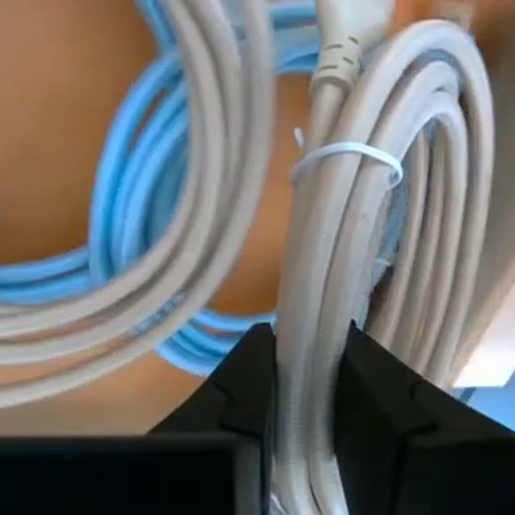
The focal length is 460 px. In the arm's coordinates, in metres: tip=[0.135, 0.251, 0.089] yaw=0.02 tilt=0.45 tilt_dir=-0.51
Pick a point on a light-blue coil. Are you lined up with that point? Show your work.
Light-blue coil: at (148, 188)
Where the gripper would land: (228, 250)
Offset right in the picture ≈ -0.019 m
Offset up in the picture ≈ 0.017 m
Picture right, in the arm's axes = (cos(yaw), sin(yaw)) = (cos(0.02), sin(0.02)) = (1.000, 0.020)
Picture up, in the arm's axes = (-sin(yaw), cos(yaw)) = (-0.020, 1.000)
Move = offset right × picture right + offset up × picture up = -0.019 × (1.000, 0.020) + 0.017 × (-0.020, 1.000) = (-0.019, 0.017) m
Target = tip + move = (0.135, 0.251) + (-0.019, 0.017) = (0.116, 0.268) m
Length of the move = √((-0.019)² + 0.017²) = 0.025 m
Lined up (within 0.02 m)? 0.025 ≥ 0.02, so no
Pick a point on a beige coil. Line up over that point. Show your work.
Beige coil: at (362, 188)
Where the gripper would land: (228, 250)
Offset right in the picture ≈ 0.011 m
Offset up in the picture ≈ 0.039 m
Picture right, in the arm's axes = (cos(yaw), sin(yaw)) = (cos(0.02), sin(0.02)) = (1.000, 0.020)
Picture up, in the arm's axes = (-sin(yaw), cos(yaw)) = (-0.020, 1.000)
Move = offset right × picture right + offset up × picture up = 0.011 × (1.000, 0.020) + 0.039 × (-0.020, 1.000) = (0.010, 0.039) m
Target = tip + move = (0.135, 0.251) + (0.010, 0.039) = (0.145, 0.290) m
Length of the move = √(0.010² + 0.039²) = 0.040 m
Lined up before the move (within 0.02 m)? 0.040 ≥ 0.02, so no
